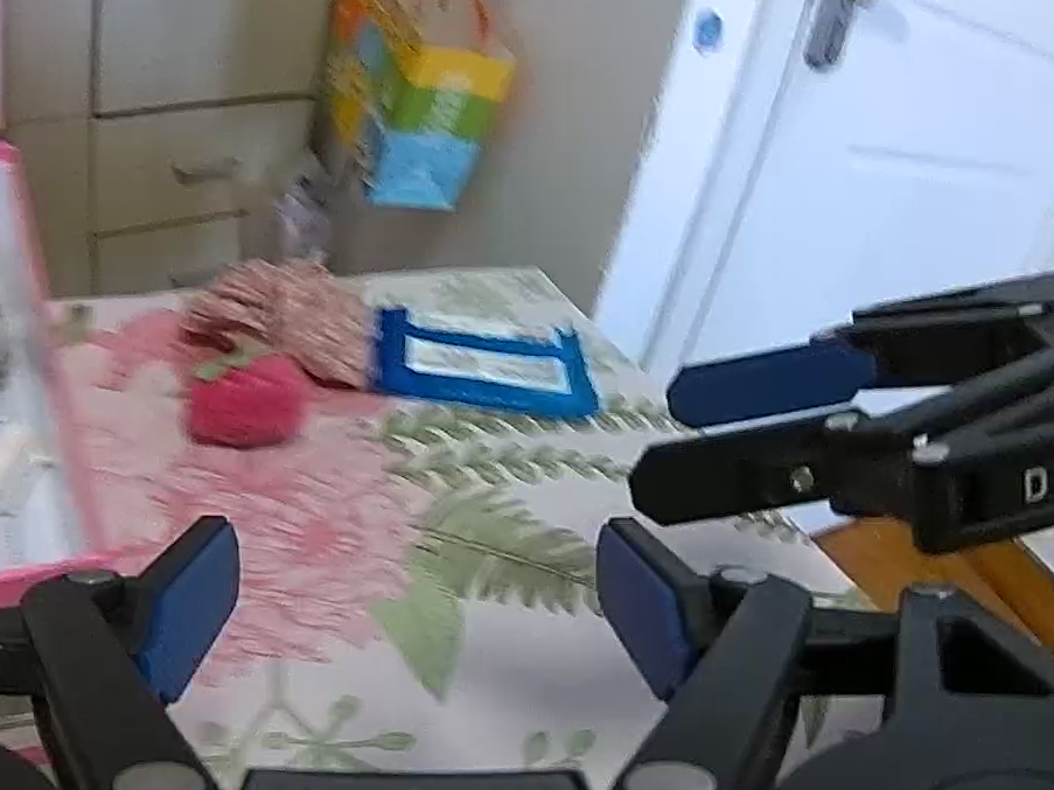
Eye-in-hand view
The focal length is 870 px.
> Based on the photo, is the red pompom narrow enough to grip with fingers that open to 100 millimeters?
Yes
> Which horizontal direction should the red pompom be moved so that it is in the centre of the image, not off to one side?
Right
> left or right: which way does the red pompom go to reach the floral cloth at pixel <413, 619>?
Right
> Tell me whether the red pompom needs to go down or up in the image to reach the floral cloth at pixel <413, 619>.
Down
